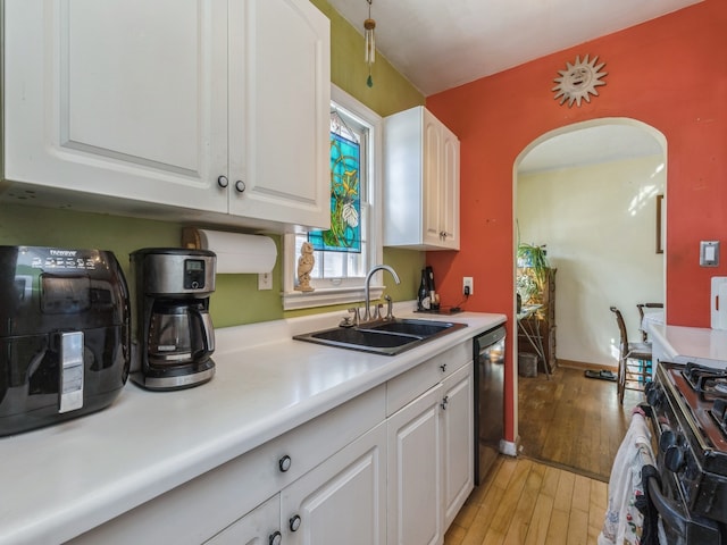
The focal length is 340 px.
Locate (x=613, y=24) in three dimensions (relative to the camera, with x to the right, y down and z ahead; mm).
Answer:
(1424, -1411, 1917)

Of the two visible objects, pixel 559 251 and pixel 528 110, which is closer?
pixel 528 110

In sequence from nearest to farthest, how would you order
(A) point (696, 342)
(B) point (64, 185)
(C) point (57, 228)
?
1. (B) point (64, 185)
2. (C) point (57, 228)
3. (A) point (696, 342)

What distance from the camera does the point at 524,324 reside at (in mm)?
3922

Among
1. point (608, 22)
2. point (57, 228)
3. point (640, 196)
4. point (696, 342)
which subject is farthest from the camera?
point (640, 196)

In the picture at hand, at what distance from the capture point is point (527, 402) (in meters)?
3.08

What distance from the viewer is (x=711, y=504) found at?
0.62 metres

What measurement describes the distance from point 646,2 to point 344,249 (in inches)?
81.0

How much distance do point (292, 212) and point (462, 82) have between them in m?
2.03

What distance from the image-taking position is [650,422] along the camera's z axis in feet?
3.54

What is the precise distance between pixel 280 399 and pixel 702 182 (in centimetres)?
228

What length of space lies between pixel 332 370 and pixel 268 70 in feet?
3.15

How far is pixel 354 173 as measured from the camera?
80.1 inches

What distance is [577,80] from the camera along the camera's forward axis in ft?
6.82

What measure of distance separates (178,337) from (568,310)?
180 inches

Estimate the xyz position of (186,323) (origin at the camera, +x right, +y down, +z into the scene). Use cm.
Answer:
(-45, 13, 86)

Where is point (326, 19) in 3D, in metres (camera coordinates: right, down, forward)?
(-0.14, -0.98, 1.31)

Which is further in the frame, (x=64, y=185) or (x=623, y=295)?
(x=623, y=295)

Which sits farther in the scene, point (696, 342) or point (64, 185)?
point (696, 342)

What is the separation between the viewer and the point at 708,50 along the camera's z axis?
174 centimetres

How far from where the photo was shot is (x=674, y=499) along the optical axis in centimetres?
72

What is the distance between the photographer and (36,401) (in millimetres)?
599

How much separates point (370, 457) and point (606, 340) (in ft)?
13.6
